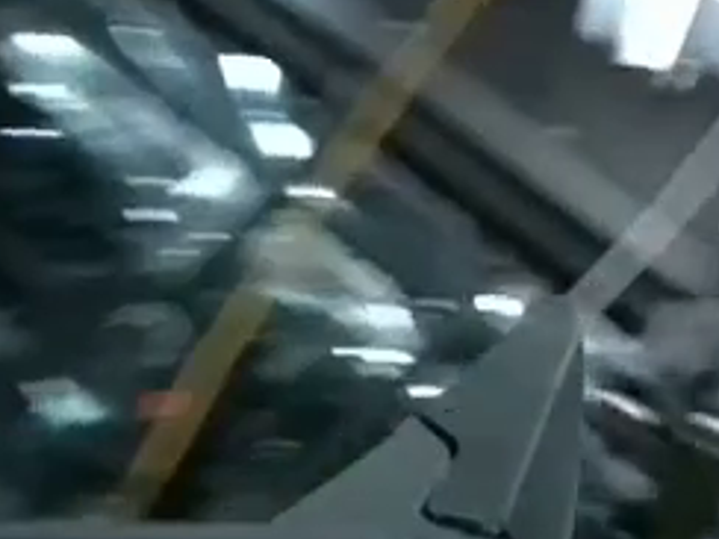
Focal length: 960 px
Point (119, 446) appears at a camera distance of 2524 mm.
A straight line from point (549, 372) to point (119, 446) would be 2538 mm long.
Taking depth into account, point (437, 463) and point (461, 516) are 9 mm apart.
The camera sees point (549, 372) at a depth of 87 mm.
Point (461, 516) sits 64 mm from the camera.
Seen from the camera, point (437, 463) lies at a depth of 72 mm.
